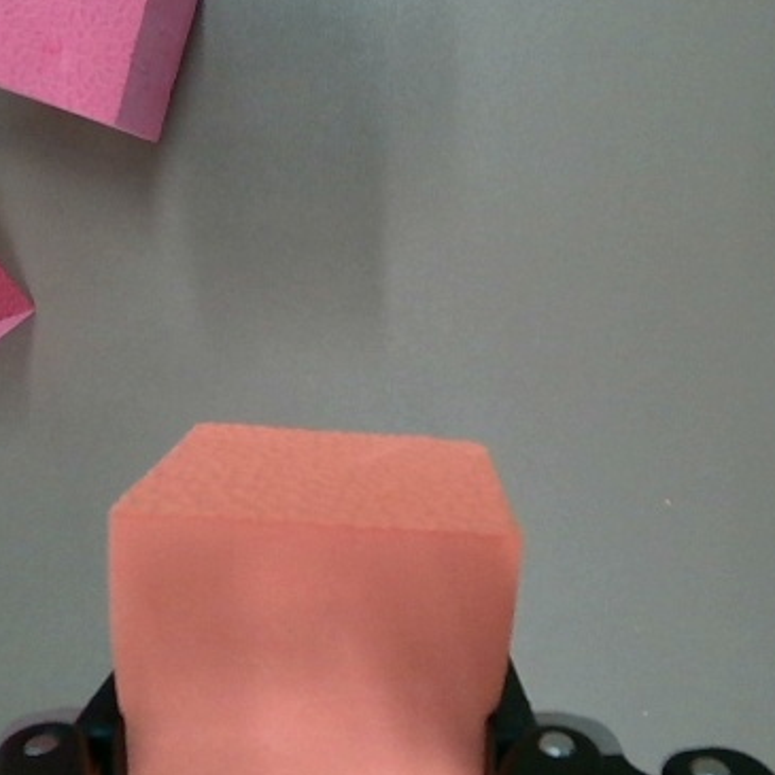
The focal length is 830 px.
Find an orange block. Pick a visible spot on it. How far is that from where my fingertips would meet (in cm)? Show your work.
Where the fingertips would meet: at (320, 698), depth ~ 16.4 cm
Orange block: at (315, 580), depth ~ 11.4 cm
Ahead = object depth - fingertip depth = 11.4 - 16.4 = -5.0 cm
Right of the fingertips ~ 0.3 cm
Down from the fingertips ~ -3.5 cm
Straight-line distance = sqrt(ahead**2 + right**2 + down**2) = sqrt((-5.0)**2 + 0.3**2 + (-3.5)**2) = 6.1 cm
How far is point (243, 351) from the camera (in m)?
0.297
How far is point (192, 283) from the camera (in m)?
0.291
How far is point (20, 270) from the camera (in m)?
0.288
